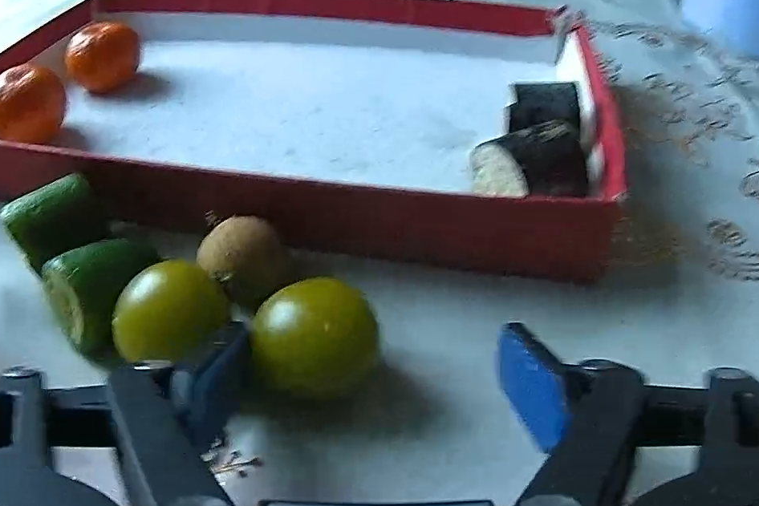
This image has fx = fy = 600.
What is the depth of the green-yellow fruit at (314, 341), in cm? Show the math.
Physical span ≈ 3.2 cm
Endpoints: (314, 278), (314, 398)
Span in the image = 398 - 278 = 120 px
Depth = focal length × physical span / span in the image = 600 × 3.2 / 120 = 16.0 cm
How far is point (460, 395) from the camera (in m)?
0.161
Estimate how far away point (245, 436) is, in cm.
14.3
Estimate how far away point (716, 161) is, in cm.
26.7
